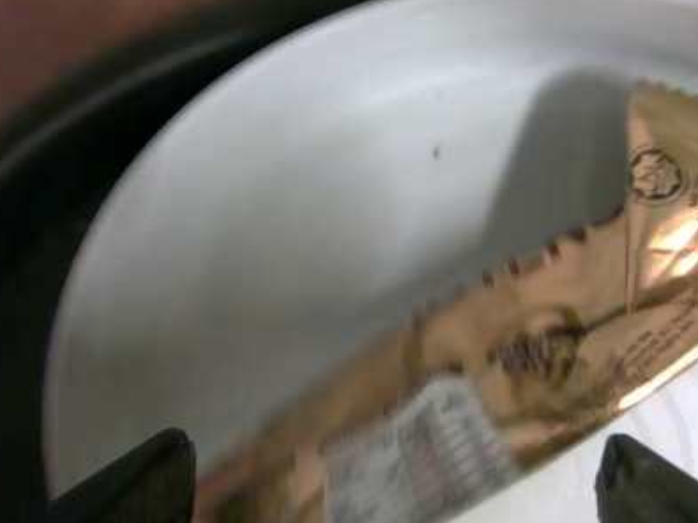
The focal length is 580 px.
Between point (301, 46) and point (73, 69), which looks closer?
point (301, 46)

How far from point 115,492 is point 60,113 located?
7.8cm

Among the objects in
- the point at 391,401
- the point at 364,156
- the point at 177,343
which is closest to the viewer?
the point at 391,401

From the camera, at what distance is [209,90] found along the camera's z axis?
0.333 feet

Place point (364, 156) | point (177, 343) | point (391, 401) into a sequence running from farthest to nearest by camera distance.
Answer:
1. point (177, 343)
2. point (364, 156)
3. point (391, 401)

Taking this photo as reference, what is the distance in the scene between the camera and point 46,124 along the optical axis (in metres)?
0.12

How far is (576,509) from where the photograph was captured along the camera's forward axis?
122 mm

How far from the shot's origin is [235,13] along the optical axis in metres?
0.11

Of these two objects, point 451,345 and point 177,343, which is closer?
point 451,345

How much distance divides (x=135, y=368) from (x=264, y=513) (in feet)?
0.19

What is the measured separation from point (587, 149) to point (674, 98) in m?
0.02

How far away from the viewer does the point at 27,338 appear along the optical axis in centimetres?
14.8

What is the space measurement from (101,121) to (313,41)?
1.97 inches

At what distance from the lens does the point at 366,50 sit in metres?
0.10

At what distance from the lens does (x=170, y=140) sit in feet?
0.35

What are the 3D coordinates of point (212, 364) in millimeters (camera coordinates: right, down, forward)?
(-31, 24, 136)

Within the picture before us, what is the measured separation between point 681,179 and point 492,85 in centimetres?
3.8

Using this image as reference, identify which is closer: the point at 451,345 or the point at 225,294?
the point at 451,345

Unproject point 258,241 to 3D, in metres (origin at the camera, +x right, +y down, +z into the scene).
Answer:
(-0.019, -0.004, 0.126)

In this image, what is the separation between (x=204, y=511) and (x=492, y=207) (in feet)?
0.24

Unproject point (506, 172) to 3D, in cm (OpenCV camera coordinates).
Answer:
(3.1, -1.7, 11.0)

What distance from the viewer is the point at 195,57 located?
11.0 centimetres

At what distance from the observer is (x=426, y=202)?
116 millimetres
